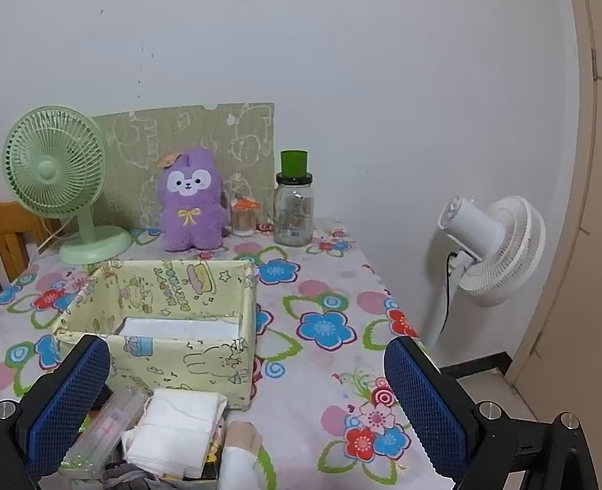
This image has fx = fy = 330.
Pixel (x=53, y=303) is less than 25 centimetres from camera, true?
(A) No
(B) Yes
A
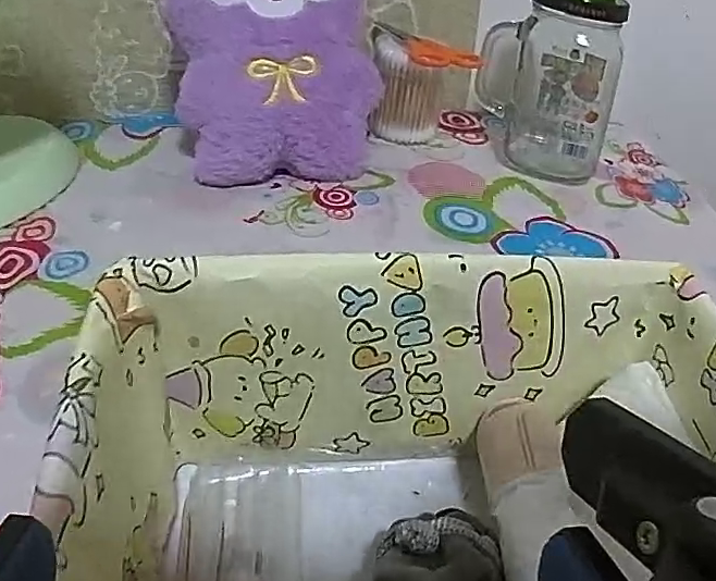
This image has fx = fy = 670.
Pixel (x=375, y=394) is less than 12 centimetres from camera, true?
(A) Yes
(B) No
B
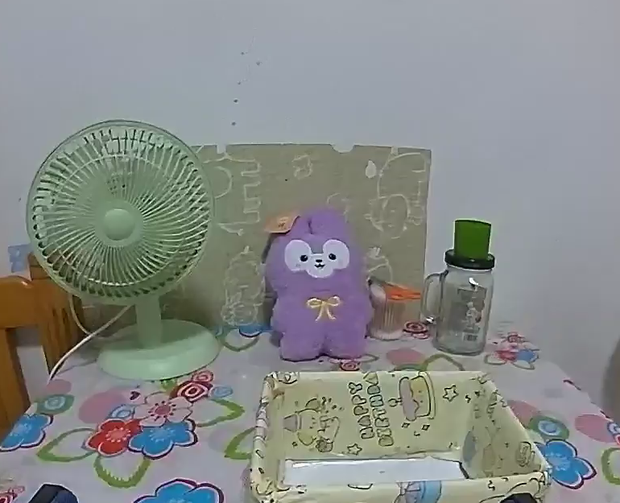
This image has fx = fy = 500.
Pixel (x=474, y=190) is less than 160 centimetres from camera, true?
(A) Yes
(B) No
A
